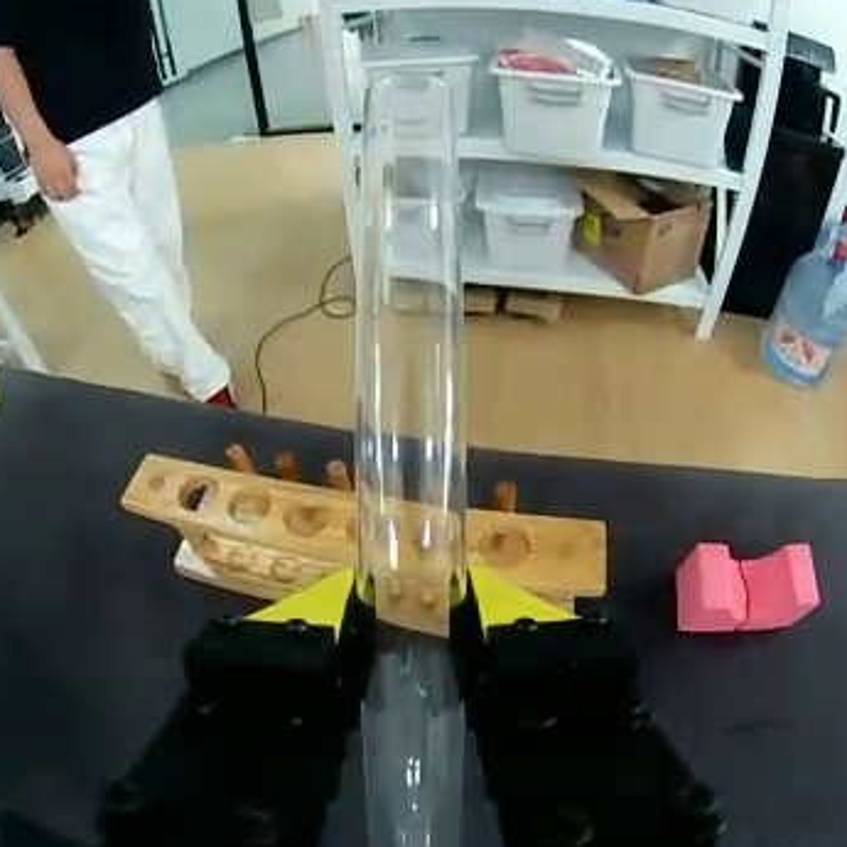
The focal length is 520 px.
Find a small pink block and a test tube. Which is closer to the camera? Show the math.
Small pink block: pixel (713, 605), depth ≈ 22.8 cm
Test tube: pixel (406, 273), depth ≈ 12.2 cm
Compare the depths: 12.2 < 22.8
Answer: test tube
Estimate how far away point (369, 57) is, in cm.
117.5
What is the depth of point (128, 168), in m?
1.00
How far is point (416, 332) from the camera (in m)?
0.12
